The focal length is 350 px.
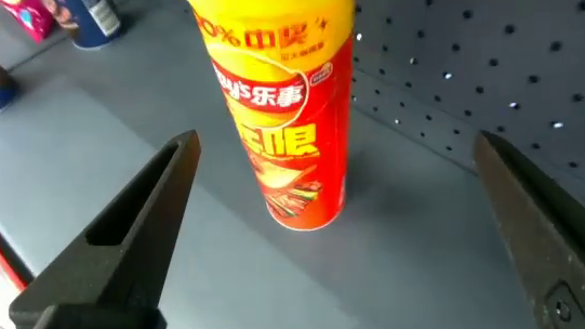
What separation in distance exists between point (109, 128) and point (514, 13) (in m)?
0.35

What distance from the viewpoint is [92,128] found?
363 mm

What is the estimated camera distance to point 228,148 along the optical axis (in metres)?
0.33

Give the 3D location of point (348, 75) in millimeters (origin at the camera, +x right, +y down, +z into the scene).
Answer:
(27, -42, 165)

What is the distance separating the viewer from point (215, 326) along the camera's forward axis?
25.6 centimetres

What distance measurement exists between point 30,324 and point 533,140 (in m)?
0.28

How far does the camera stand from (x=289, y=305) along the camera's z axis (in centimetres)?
25.9

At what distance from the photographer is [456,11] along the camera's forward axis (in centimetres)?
20.8

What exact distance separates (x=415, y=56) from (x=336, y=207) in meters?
0.13

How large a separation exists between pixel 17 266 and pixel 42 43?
28.5 cm

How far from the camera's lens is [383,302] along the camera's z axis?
10.00 inches

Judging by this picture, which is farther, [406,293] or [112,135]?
[112,135]

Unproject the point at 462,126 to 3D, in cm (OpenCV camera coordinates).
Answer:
(13.3, -3.0, 26.9)

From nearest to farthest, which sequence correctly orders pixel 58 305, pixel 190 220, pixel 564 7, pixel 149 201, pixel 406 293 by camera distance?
1. pixel 58 305
2. pixel 149 201
3. pixel 564 7
4. pixel 406 293
5. pixel 190 220

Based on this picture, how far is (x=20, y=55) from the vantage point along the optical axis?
434 mm

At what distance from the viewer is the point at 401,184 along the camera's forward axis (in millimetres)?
299

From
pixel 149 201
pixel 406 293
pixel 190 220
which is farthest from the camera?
pixel 190 220

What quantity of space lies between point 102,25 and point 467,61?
38.6cm

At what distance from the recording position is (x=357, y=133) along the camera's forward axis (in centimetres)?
32.9

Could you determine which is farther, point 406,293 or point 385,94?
point 385,94

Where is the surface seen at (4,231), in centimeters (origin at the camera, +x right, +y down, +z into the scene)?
(-24.1, 5.6, 31.0)

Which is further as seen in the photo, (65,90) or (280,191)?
(65,90)

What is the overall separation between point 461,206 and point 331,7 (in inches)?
8.87
